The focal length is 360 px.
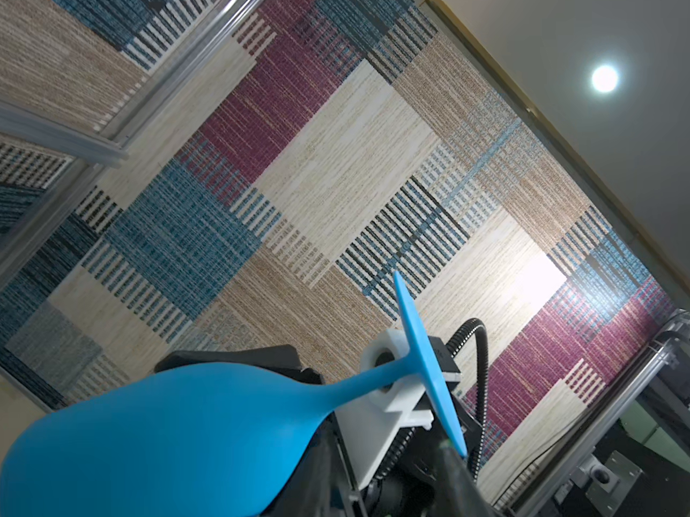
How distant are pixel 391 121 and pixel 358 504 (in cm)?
60.5

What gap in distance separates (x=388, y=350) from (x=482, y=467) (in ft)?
2.235

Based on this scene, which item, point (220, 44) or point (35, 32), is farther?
point (220, 44)

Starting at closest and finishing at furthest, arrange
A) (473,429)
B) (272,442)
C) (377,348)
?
(272,442) → (377,348) → (473,429)

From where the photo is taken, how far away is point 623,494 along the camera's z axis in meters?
0.634

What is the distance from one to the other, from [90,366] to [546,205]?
0.911 metres

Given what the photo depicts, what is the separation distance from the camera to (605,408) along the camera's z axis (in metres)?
0.682

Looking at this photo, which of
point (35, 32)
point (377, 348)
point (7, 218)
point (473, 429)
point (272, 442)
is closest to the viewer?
point (272, 442)

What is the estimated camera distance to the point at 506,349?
0.696 m

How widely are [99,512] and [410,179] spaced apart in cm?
62.0

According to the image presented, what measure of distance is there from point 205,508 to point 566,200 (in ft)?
2.441

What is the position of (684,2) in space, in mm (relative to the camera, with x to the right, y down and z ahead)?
(1380, -971, 1321)

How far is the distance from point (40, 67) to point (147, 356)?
454 mm

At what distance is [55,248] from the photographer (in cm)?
71.1

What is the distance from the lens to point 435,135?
0.668 m

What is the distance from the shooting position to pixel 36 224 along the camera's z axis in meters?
0.690

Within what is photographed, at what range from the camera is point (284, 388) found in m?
0.156

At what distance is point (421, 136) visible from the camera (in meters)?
0.670

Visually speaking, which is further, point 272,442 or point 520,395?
point 520,395

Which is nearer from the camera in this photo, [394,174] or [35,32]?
[35,32]

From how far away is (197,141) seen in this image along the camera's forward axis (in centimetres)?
69.1

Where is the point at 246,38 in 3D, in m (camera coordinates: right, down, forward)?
(-0.173, -0.373, 0.678)

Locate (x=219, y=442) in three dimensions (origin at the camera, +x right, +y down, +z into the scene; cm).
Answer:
(-4.7, 6.6, 14.4)
